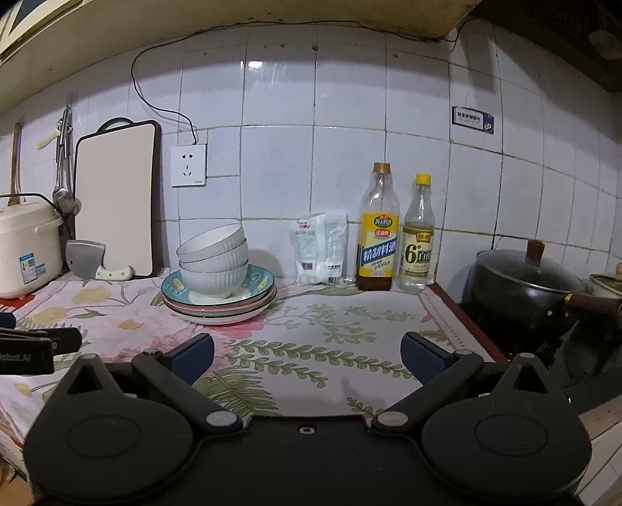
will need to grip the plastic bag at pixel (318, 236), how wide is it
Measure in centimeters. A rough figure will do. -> ~11cm
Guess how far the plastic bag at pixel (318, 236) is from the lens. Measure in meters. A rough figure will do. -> ~0.59m
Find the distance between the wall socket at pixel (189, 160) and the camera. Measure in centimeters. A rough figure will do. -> ~57cm
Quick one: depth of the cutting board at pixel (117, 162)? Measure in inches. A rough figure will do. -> ~22in
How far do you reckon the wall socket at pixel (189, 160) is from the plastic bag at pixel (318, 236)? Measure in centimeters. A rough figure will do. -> ~33cm
